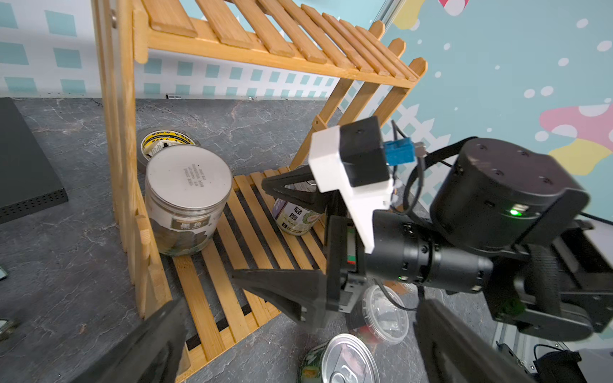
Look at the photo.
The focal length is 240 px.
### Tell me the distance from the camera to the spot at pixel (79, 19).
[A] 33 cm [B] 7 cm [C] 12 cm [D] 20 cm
[A] 33 cm

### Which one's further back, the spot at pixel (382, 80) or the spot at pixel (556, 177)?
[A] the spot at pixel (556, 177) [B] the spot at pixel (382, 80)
[B] the spot at pixel (382, 80)

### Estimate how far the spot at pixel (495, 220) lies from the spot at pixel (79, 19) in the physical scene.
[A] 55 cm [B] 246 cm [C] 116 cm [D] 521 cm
[A] 55 cm

